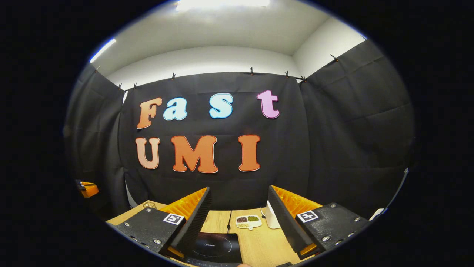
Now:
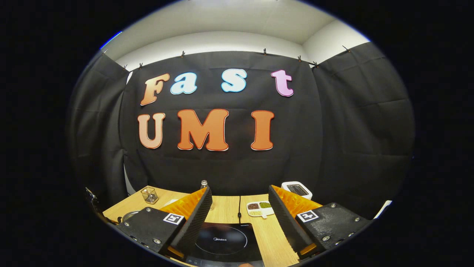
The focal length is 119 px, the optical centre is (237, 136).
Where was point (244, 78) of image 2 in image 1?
[230, 103]
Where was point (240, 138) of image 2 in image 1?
[229, 161]
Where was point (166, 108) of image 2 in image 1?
[161, 133]
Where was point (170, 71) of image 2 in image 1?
[162, 94]
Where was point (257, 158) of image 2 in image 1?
[245, 178]
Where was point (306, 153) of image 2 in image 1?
[293, 170]
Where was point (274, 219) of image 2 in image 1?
[260, 231]
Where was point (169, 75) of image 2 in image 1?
[161, 99]
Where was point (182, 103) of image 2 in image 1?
[174, 129]
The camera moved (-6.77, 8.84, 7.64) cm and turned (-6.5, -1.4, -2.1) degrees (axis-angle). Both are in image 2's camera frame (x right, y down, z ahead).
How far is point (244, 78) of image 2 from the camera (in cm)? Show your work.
Same point in image 1: (230, 103)
Lens distortion: too large to triangulate
Estimated depth ≈ 77.6 cm
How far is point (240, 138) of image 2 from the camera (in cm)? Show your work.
Same point in image 1: (229, 161)
Lens distortion: small
With the camera's turn undone = (229, 161) rotated by (6.5, 1.4, 2.1) degrees = (231, 147)
Disparity in x = 231 - 240 = -9 px, too small to triangulate
Estimated depth ≈ 75.3 cm
